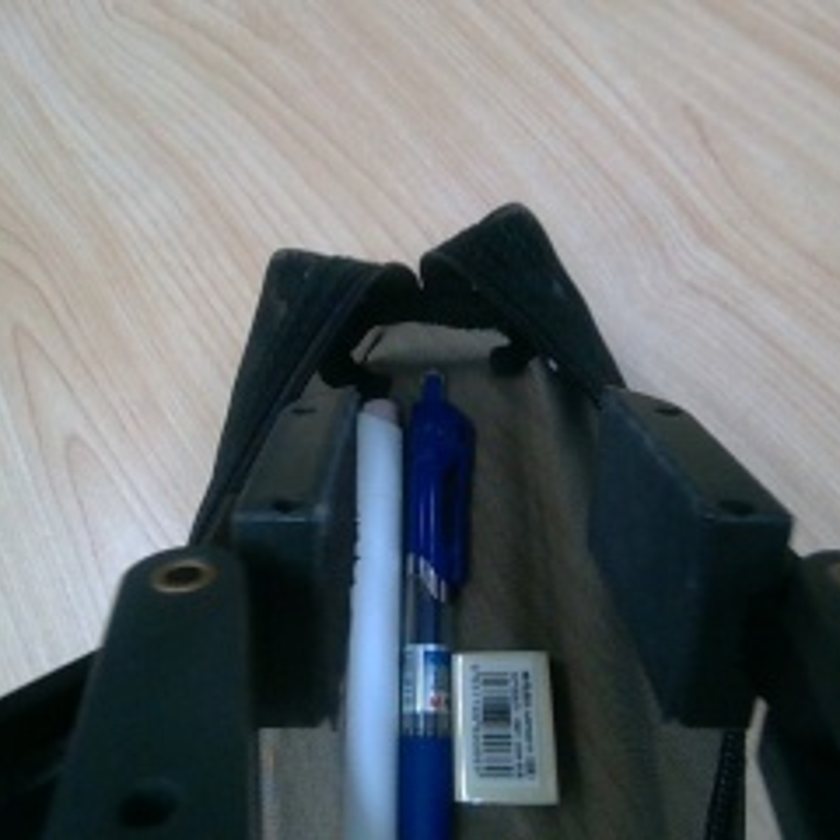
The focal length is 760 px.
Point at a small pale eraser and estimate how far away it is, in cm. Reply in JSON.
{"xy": [502, 680], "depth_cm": 17.6}
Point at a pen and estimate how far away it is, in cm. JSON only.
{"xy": [442, 432], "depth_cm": 20.6}
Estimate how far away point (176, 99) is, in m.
0.288
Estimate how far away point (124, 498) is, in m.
0.221
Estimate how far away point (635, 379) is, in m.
0.214
